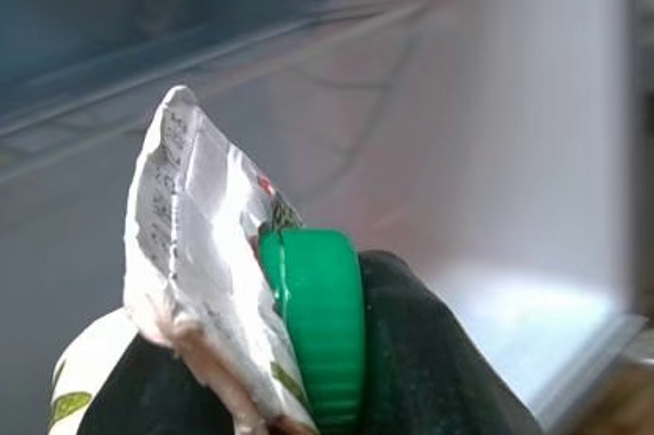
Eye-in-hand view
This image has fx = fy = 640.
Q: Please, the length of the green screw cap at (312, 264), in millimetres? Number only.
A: 23
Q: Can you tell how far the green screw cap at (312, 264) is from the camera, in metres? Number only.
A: 0.077
